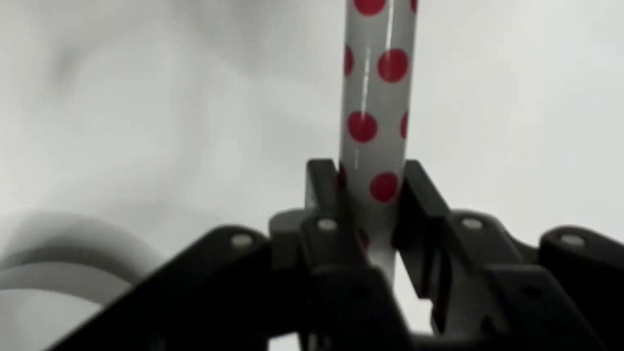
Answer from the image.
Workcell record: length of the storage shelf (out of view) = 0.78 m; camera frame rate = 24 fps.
[request] From the viewpoint of this shot, is pixel (316, 30) under 20 cm away?
[reply] no
[request] From the camera, how far is the spot located at (377, 83)?
[reply] approx. 13.9 cm
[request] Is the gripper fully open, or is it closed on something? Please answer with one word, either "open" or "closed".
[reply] Closed
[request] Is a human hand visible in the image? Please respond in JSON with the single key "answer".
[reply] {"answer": "no"}
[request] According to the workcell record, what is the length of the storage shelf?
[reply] 0.78 m
[request] depth from camera for pixel (451, 307)
[reply] approx. 12.6 cm
[request] How far does the camera sit from pixel (317, 29)?
[reply] approx. 33.6 cm
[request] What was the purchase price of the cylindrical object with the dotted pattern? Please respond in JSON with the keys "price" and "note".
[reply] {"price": null, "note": "The price cannot be determined from the photo."}
